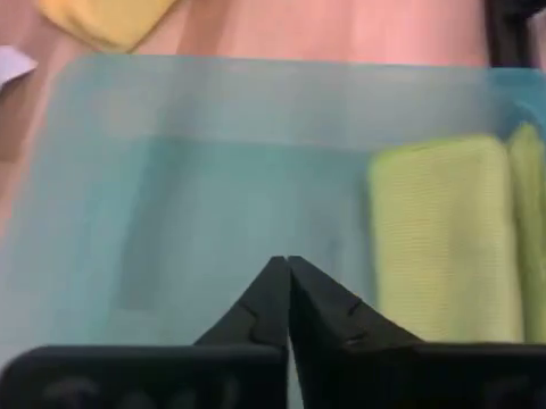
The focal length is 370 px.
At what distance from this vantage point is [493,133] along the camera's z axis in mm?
258

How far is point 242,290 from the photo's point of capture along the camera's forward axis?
21.9 cm

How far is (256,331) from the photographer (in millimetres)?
62

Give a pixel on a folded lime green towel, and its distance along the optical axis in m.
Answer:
(447,239), 0.189 m

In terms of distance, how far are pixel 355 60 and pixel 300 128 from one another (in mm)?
75

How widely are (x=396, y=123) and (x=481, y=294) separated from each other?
0.138m

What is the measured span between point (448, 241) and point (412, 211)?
2.5cm

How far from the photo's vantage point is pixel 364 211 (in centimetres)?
23.8

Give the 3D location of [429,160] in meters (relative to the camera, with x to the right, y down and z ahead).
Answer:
(0.087, -0.024, 0.211)

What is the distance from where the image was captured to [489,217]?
0.603ft

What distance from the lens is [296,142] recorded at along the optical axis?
0.848 ft

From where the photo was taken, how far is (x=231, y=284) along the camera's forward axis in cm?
22.0

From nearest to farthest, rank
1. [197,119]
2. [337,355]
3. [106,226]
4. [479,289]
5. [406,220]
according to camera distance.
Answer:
[337,355], [479,289], [406,220], [106,226], [197,119]

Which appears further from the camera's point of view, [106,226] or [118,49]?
[118,49]

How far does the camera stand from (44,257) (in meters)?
0.226

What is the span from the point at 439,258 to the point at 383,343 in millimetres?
143

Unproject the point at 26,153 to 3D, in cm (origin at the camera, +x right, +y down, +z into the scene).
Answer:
(-17.9, -3.7, 25.6)

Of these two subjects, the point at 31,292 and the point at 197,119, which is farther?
the point at 197,119
